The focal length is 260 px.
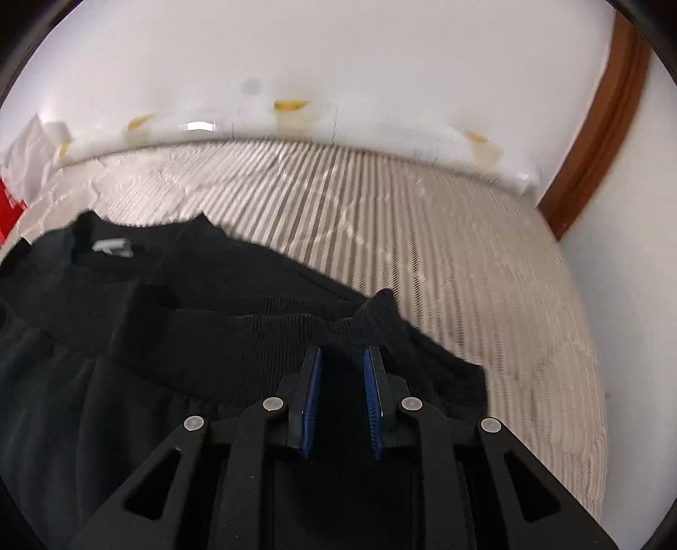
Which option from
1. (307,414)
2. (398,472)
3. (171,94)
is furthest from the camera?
(171,94)

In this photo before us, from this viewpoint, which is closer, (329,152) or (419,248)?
(419,248)

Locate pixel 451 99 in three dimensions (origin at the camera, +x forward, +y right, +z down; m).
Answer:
(0.248, 0.138, -0.238)

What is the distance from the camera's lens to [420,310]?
0.545 feet

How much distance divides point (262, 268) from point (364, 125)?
0.696ft

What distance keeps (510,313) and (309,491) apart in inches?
7.16

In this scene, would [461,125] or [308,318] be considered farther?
[461,125]

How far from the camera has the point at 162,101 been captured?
0.801 ft

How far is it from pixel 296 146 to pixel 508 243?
25.5cm

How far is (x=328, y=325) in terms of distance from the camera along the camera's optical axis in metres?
0.132

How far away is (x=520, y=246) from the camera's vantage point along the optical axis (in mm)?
222

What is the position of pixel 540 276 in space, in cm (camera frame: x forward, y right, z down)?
(20.4, 19.5, -1.1)

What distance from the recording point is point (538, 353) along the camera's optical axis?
157mm

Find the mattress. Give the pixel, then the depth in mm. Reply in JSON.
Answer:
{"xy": [466, 254], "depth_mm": 202}

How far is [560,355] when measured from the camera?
6.20 inches

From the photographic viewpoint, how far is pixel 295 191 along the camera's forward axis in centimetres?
21.9

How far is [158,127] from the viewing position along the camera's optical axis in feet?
0.805
